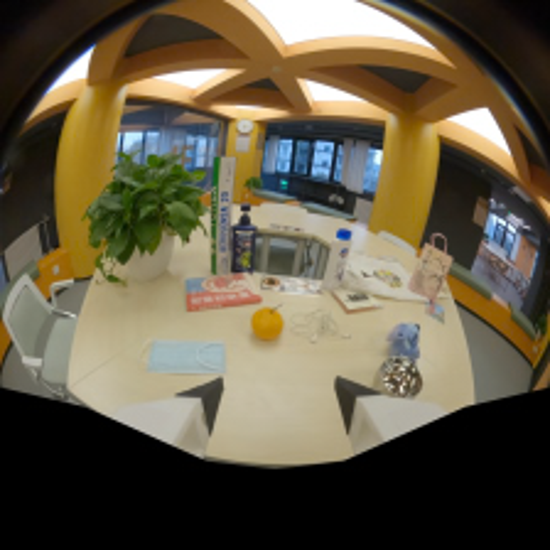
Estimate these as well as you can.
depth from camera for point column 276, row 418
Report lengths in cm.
31.3 centimeters
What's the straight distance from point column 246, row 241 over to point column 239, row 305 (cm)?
20.6 centimeters
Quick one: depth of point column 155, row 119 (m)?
2.652 meters
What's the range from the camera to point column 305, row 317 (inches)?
22.3 inches
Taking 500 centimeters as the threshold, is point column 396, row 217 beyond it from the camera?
no
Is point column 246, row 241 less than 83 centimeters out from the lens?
yes
